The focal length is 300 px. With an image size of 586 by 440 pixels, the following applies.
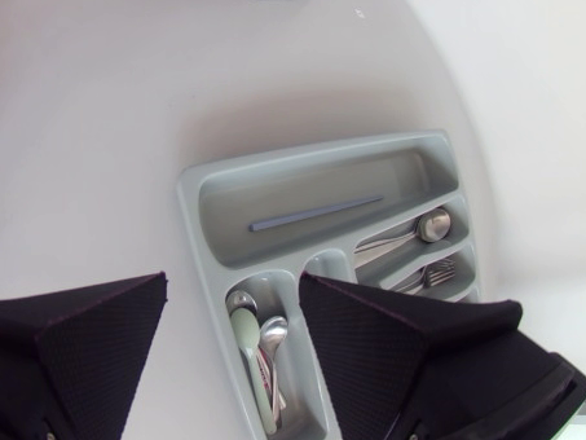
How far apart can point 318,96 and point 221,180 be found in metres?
0.176

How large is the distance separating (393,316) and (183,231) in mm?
206

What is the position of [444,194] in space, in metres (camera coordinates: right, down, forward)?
(0.192, -0.028, 0.335)

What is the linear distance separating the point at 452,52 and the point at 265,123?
57.8 cm

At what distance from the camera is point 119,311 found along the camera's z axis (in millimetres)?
67

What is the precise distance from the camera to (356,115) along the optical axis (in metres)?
0.355

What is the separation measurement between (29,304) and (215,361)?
0.211 m

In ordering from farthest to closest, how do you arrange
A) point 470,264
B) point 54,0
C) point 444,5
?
point 444,5 > point 470,264 > point 54,0

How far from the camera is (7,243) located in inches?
5.92

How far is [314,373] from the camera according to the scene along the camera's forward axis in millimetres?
230

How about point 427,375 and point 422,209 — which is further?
point 422,209

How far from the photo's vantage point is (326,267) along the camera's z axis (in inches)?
10.57

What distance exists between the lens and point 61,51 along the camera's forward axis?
183 mm

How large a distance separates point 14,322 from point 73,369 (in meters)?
0.017

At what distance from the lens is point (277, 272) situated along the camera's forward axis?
0.230 m

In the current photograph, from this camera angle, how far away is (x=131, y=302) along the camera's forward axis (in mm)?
74

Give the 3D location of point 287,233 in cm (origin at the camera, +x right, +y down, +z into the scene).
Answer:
(-0.5, 1.3, 27.6)

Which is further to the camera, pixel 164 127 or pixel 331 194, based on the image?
pixel 331 194

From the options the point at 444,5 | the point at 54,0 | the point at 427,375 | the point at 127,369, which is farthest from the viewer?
the point at 444,5

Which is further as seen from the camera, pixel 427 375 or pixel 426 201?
pixel 426 201

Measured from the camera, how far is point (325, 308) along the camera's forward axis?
8.9 centimetres

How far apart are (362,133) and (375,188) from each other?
7.0 centimetres

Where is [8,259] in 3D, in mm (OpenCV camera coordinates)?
(-221, 37, 150)
